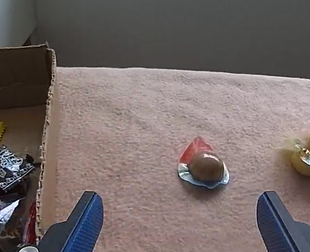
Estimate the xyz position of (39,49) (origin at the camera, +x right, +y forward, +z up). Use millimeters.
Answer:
(-106, 239, 69)

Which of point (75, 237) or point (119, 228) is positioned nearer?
point (75, 237)

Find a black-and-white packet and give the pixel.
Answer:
[7,171]

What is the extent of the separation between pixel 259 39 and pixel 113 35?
41.1 centimetres

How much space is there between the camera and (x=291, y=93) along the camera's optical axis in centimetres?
31.3

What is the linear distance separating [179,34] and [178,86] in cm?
48.2

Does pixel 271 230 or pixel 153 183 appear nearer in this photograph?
pixel 271 230

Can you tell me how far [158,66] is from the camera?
81.1cm

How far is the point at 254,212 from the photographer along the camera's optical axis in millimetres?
201

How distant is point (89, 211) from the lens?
0.105 metres

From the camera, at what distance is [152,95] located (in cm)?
29.3

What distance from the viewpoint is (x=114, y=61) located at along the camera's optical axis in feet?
2.605

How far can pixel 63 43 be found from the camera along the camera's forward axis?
2.455 ft

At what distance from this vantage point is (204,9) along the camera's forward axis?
0.695 m

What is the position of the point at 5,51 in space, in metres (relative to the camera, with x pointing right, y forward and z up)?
(-0.140, 0.235, 0.068)

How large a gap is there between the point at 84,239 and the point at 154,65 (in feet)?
2.445

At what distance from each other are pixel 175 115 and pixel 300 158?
123mm

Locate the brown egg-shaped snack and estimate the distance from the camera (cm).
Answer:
(207, 167), 21.4 cm

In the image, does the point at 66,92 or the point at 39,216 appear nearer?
the point at 39,216
